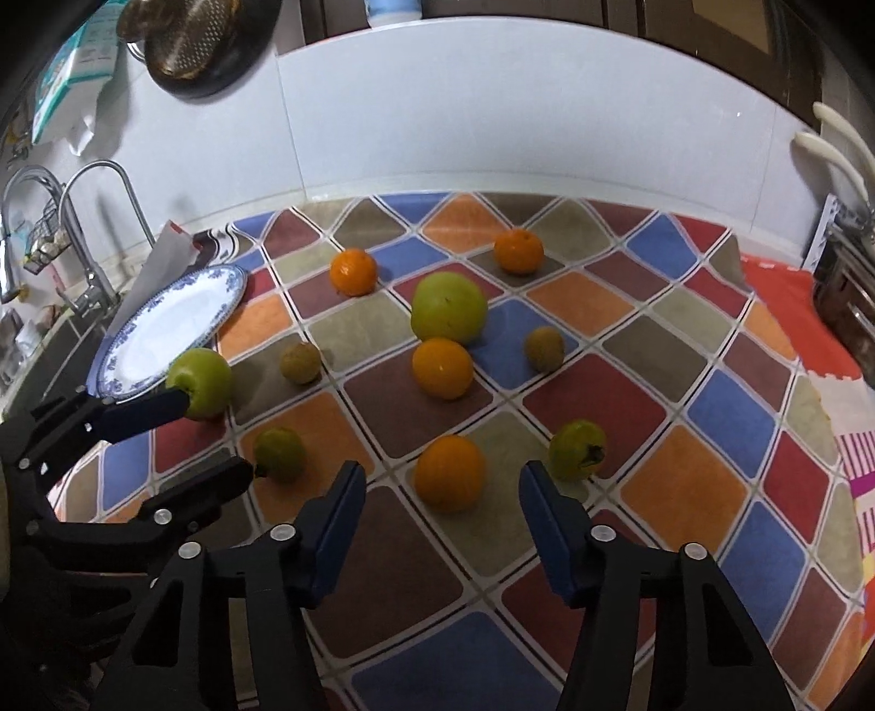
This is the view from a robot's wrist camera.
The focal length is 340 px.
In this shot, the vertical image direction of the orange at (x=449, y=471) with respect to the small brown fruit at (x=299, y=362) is down.
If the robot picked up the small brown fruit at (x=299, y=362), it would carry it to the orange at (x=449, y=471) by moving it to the right in the frame.
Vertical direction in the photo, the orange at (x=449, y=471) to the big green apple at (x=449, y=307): up.
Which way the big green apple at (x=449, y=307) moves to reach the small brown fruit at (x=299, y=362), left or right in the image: left.
